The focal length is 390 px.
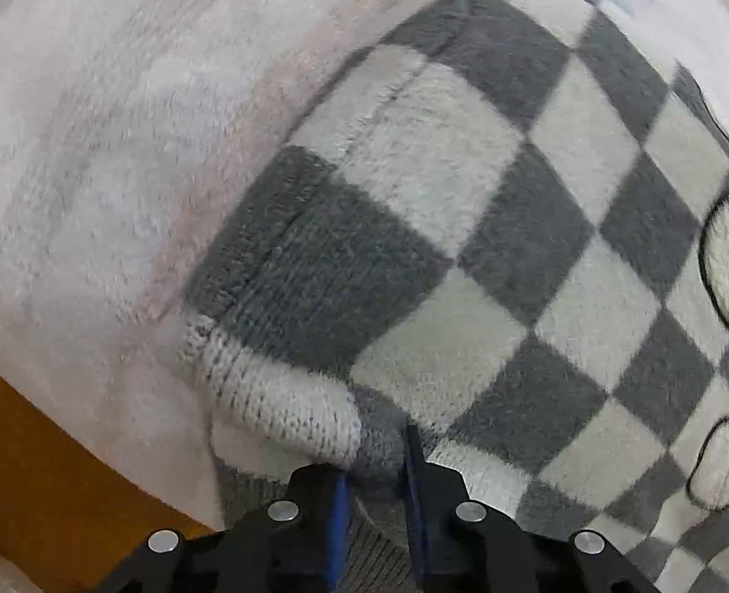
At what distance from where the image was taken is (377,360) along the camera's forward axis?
0.400ft

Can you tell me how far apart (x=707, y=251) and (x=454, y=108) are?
140mm

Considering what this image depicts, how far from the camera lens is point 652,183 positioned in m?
0.131

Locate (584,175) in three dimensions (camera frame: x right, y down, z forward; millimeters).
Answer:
(82, -48, 127)

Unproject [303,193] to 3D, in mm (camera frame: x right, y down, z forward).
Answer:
(-17, -30, 110)

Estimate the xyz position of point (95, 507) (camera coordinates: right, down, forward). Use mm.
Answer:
(-572, 417, 583)

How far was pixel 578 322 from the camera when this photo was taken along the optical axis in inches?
5.08

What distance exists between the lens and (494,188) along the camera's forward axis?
0.391 ft

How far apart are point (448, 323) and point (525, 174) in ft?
0.190

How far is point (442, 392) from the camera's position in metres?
0.124

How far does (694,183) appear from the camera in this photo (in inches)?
5.17

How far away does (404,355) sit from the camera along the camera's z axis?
0.401 feet

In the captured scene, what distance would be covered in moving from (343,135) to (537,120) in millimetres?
71

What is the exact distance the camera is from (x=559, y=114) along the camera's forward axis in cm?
12.4

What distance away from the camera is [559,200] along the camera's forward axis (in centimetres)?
12.5
